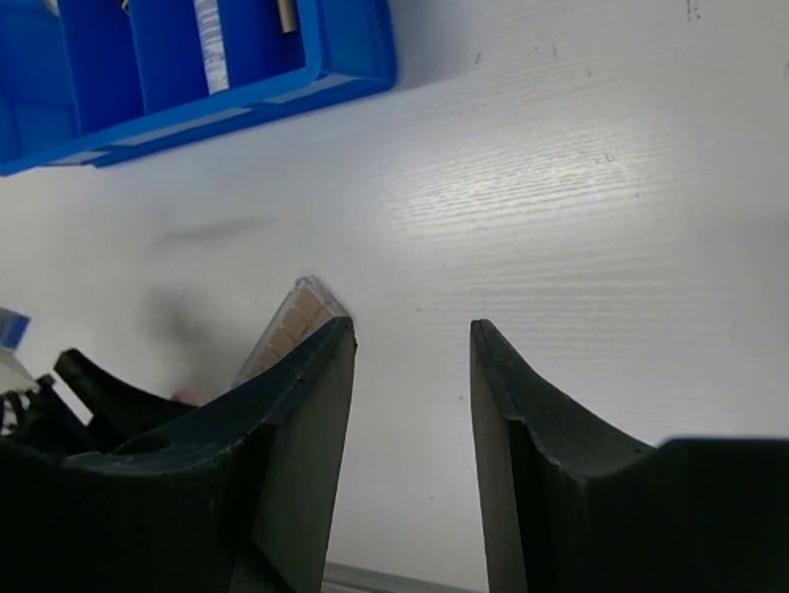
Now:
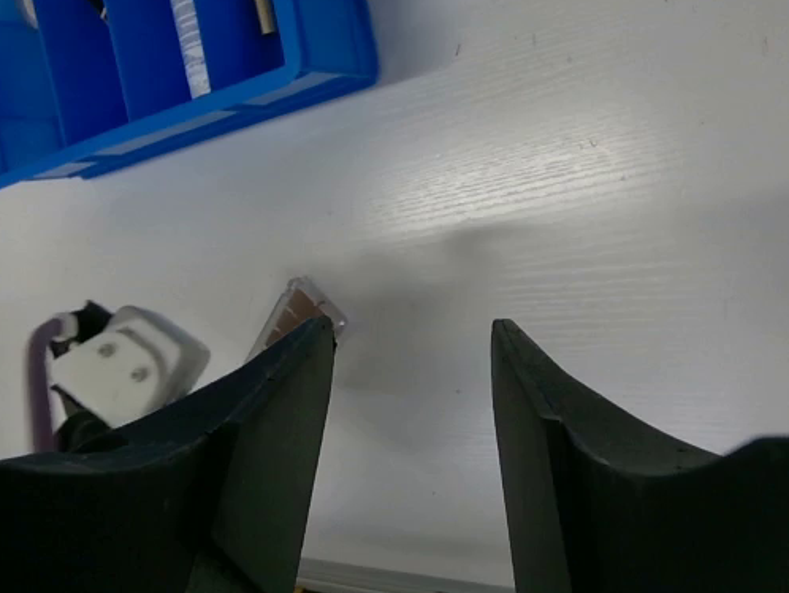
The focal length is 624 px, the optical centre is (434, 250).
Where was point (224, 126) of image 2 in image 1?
[239, 122]
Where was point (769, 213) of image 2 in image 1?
[782, 236]
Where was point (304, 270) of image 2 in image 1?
[313, 269]
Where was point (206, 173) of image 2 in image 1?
[219, 168]
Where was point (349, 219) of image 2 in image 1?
[360, 221]
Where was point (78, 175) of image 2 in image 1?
[90, 163]
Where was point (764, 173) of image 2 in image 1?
[779, 197]
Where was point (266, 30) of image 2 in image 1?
[287, 29]
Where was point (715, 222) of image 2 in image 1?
[727, 243]
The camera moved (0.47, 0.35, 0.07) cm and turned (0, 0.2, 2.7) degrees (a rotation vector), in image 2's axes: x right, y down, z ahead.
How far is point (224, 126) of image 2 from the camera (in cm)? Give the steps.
Match in image 1: (239, 122)
Lens distortion: small
With the camera's turn undone = (239, 122) rotated by (0, -0.2, -2.7) degrees = (231, 131)
Shift in x = 231 − 224 = 7 px, too small to triangulate
Estimated depth ≈ 44.8 cm
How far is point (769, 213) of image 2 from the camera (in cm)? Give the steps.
Match in image 1: (782, 236)
Lens distortion: small
With the camera's turn undone = (782, 236) rotated by (0, -0.2, -2.7) degrees = (778, 220)
Shift in x = 778 − 769 = 9 px, too small to triangulate
Estimated depth ≈ 29.6 cm
